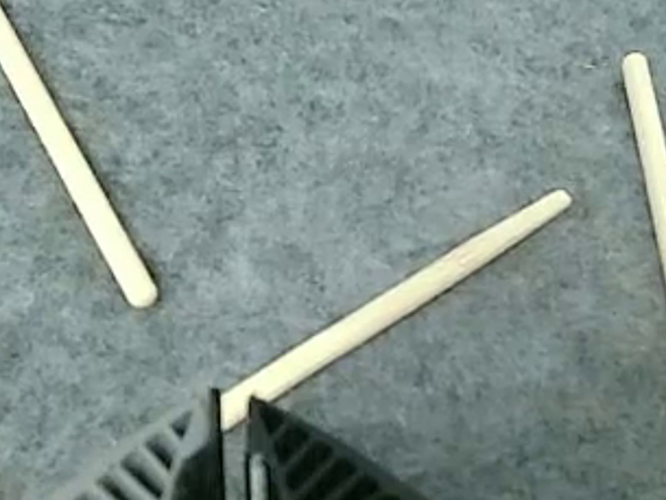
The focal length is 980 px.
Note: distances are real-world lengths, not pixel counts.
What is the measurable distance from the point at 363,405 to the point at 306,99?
6.3cm

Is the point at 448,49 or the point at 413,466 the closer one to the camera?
the point at 413,466

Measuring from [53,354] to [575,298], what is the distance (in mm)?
94

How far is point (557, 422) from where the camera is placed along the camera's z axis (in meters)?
0.171

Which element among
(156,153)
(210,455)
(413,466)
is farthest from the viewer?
(156,153)

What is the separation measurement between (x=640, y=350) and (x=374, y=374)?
0.049m

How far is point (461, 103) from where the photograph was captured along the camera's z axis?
0.652 ft

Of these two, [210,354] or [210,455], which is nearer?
[210,455]

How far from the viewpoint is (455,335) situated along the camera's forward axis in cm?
17.6

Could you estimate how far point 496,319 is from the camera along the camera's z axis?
0.584ft

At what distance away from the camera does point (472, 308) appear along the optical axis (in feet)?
0.585

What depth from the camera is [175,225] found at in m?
0.179

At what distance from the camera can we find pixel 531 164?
0.637 ft

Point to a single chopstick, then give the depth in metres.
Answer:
(398,308), 0.174 metres

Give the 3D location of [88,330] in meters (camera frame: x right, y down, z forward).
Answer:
(-0.042, 0.014, 0.169)

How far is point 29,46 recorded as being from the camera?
0.627 ft

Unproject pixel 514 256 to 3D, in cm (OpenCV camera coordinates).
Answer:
(3.4, 0.1, 18.4)

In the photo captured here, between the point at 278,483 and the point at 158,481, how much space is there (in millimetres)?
14
